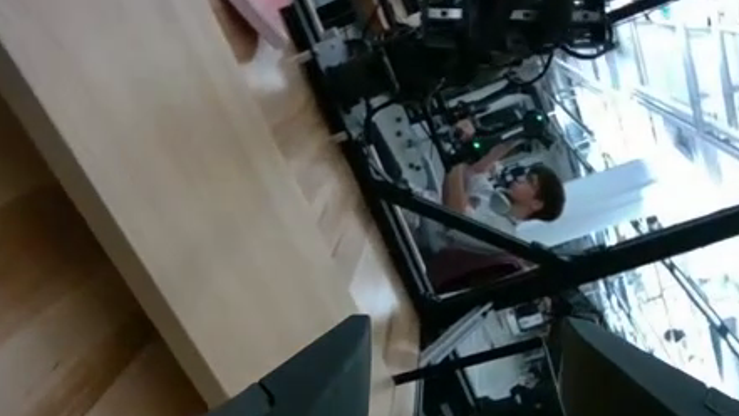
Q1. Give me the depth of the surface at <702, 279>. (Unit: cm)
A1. approximately 338.8 centimetres

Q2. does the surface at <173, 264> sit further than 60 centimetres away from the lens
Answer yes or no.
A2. no

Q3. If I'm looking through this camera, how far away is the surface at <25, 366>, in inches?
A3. approximately 8.5 inches

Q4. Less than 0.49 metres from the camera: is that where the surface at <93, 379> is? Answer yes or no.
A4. yes

